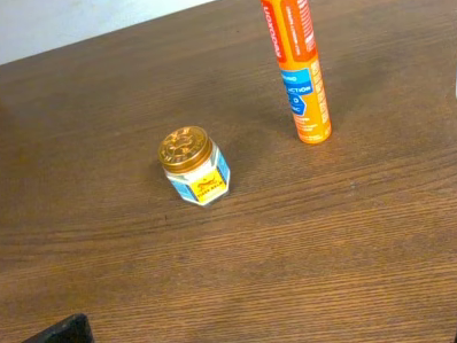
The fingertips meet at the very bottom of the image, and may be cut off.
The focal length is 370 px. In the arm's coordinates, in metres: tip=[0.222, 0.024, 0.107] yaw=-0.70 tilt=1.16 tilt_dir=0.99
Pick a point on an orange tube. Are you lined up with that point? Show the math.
Orange tube: pixel (296, 68)
Spot straight below the gripper: below the picture
Gap right in the picture ~ 0.001 m
Gap up in the picture ~ 0.197 m
Picture right, in the arm's axes = (cos(yaw), sin(yaw)) = (cos(-0.70), sin(-0.70)) = (0.765, -0.644)
Picture up, in the arm's axes = (-sin(yaw), cos(yaw)) = (0.644, 0.765)
Move = gap right * picture right + gap up * picture up = 0.001 * (0.765, -0.644) + 0.197 * (0.644, 0.765) = (0.128, 0.150) m
Goal = tip + move = (0.222, 0.024) + (0.128, 0.150) = (0.350, 0.174) m
Length of the move = sqrt(0.128**2 + 0.150**2) = 0.197 m
Lined up (within 0.02 m)? 0.197 >= 0.02, so no
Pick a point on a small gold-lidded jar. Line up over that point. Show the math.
Small gold-lidded jar: pixel (193, 166)
Spot straight below the gripper: below the picture
Gap right in the picture ~ -0.081 m
Gap up in the picture ~ 0.151 m
Picture right, in the arm's axes = (cos(yaw), sin(yaw)) = (cos(-0.70), sin(-0.70)) = (0.765, -0.644)
Picture up, in the arm's axes = (-sin(yaw), cos(yaw)) = (0.644, 0.765)
Move = gap right * picture right + gap up * picture up = -0.081 * (0.765, -0.644) + 0.151 * (0.644, 0.765) = (0.035, 0.168) m
Goal = tip + move = (0.222, 0.024) + (0.035, 0.168) = (0.257, 0.192) m
Length of the move = sqrt(0.035**2 + 0.168**2) = 0.172 m
Lined up already (within 0.02 m)? 0.172 >= 0.02, so no
